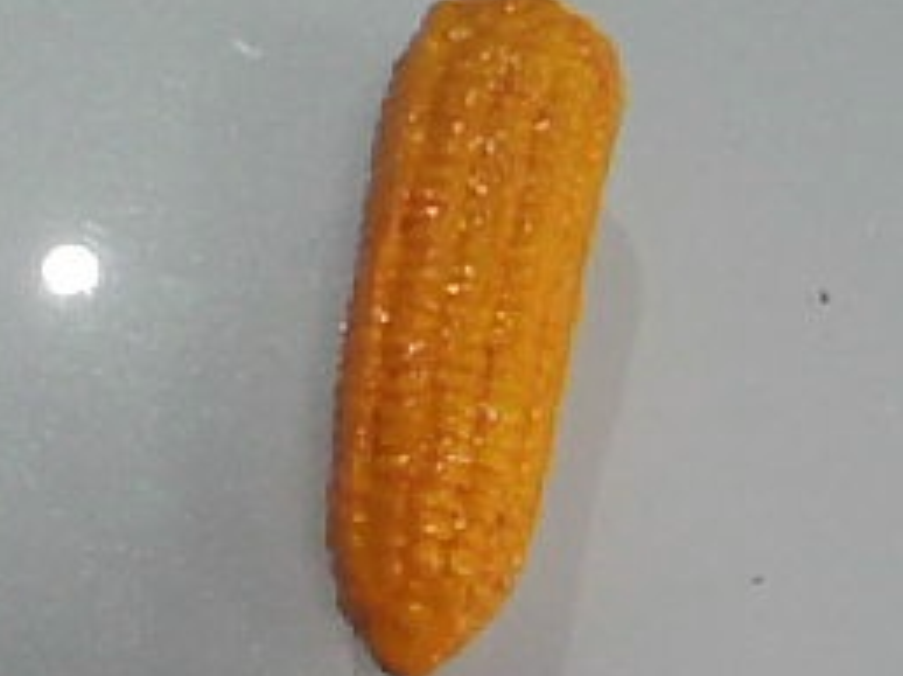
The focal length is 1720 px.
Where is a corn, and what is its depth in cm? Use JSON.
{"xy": [502, 103], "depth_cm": 32.2}
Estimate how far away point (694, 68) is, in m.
0.38
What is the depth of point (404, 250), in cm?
31.5
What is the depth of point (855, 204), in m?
0.36
